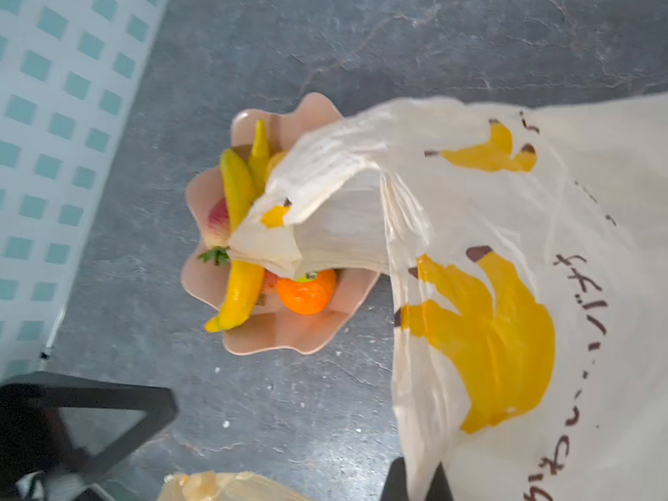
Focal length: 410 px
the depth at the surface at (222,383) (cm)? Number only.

52.4

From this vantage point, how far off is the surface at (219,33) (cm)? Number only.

61.3

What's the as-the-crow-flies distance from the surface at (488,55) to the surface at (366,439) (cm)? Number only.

39.2

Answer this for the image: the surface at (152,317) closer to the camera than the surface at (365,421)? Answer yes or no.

No.

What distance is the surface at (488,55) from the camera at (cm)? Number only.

40.2

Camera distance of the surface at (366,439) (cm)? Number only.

41.7

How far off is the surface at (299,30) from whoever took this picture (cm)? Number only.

54.0

